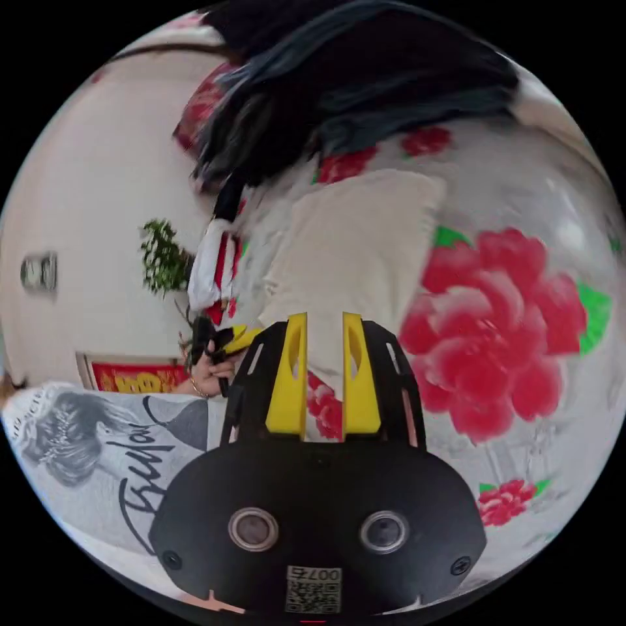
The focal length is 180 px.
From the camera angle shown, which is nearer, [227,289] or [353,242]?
[353,242]

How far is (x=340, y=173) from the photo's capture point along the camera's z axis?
0.881 ft

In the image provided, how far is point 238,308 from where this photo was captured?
0.52 m

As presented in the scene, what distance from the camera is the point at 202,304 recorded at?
0.58 meters

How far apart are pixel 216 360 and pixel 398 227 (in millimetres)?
373

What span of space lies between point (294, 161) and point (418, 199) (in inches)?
16.28

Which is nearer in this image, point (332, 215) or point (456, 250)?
point (456, 250)

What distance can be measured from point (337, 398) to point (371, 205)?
26.0 centimetres

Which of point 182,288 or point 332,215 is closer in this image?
point 332,215

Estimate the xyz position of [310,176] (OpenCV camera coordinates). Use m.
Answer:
(-0.003, -0.312, 0.336)

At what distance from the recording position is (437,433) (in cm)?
12.8

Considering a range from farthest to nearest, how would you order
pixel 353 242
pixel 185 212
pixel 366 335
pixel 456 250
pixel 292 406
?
pixel 185 212
pixel 353 242
pixel 456 250
pixel 366 335
pixel 292 406

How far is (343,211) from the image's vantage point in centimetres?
25.0

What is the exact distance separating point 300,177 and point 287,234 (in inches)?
6.34

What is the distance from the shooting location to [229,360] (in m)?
0.34

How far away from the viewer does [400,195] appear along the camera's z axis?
0.18 m

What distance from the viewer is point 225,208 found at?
0.68m

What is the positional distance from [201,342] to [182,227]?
1.07 m

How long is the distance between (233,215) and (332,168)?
0.59 metres

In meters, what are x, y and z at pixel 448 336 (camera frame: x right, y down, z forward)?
(0.125, 0.017, 0.140)

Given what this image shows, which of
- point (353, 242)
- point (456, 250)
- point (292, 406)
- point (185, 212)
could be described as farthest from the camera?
point (185, 212)

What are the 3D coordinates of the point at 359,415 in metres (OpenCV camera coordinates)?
(0.018, 0.036, 0.061)

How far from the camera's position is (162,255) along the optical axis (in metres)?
0.69
